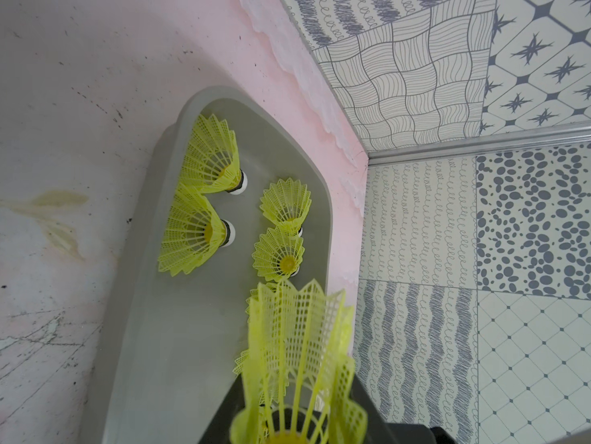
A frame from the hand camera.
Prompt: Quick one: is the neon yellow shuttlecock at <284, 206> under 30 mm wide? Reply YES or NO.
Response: NO

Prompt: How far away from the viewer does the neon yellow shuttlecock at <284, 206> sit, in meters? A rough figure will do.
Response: 0.34

